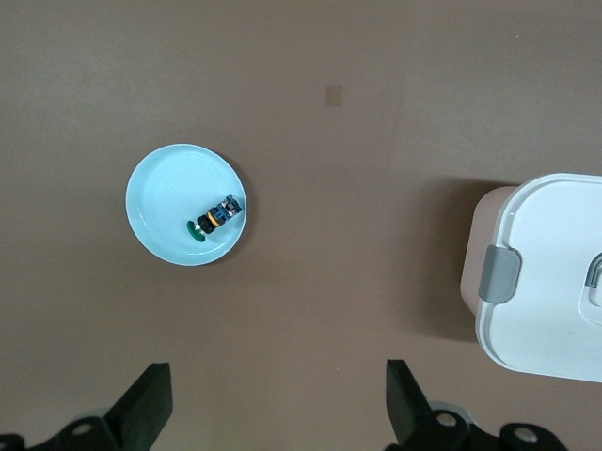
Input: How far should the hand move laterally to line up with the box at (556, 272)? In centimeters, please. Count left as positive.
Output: -28.9
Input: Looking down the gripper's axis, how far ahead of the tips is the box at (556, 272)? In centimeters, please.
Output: 23.6
